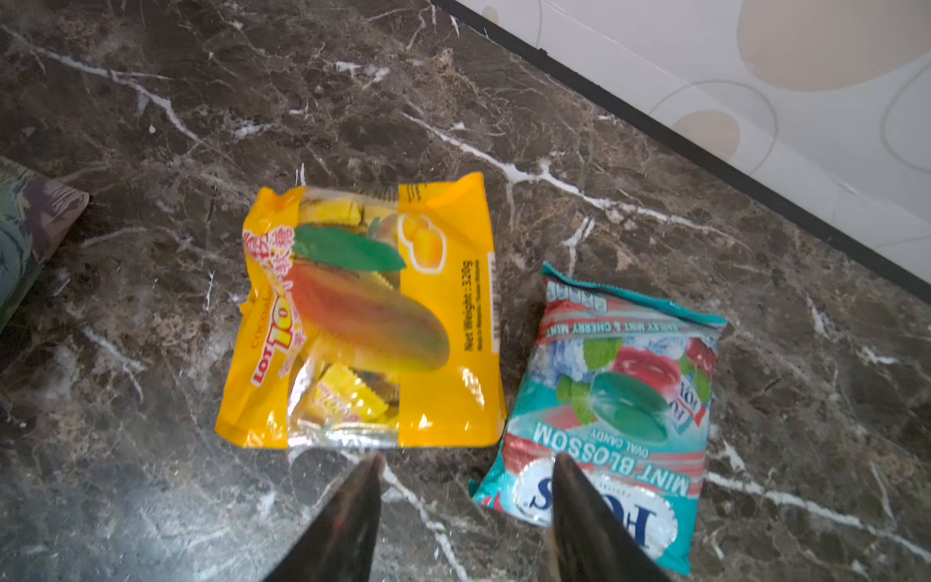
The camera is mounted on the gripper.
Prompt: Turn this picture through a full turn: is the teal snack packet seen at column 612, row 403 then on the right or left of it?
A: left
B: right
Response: B

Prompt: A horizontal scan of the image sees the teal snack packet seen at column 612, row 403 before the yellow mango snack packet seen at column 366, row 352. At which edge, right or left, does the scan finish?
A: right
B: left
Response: B

